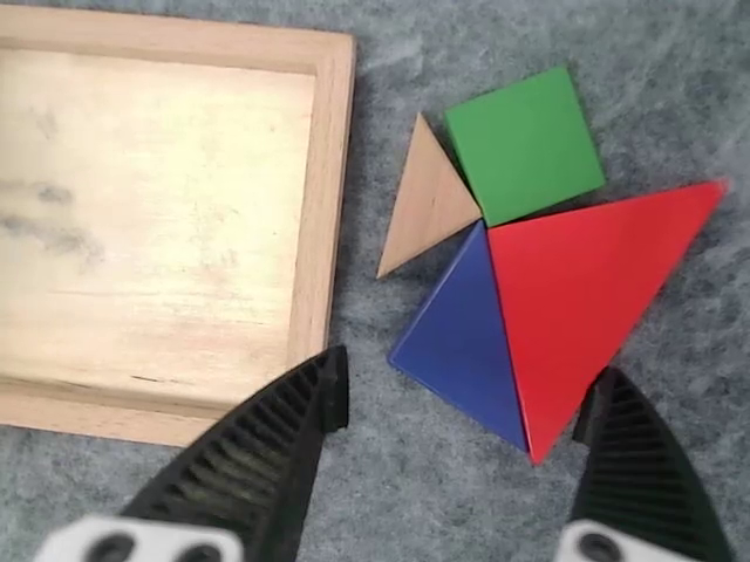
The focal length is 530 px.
The arm nudges the tan triangle near [436, 205] directly toward the red triangle near [579, 274]. In which image direction does the tan triangle near [436, 205] move, right or left? right
Is the green square farther from the left or right edge of the photo? left
Pushing it toward the image centre, which direction does the green square go: right or left? left
If a person described the blue triangle near [451, 348] as being to the left of the red triangle near [579, 274] here, did they make an error? no
